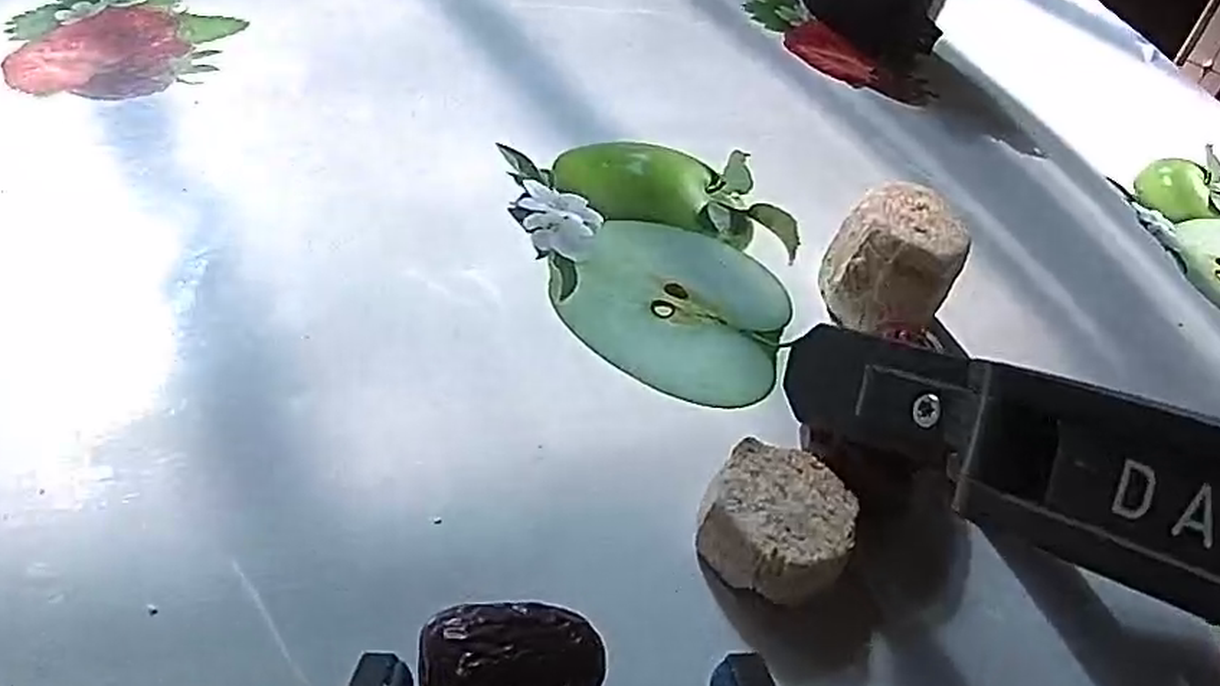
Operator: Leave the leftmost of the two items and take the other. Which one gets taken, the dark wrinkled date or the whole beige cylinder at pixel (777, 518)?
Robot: the whole beige cylinder
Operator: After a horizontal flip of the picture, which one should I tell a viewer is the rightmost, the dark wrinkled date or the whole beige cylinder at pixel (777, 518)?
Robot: the dark wrinkled date
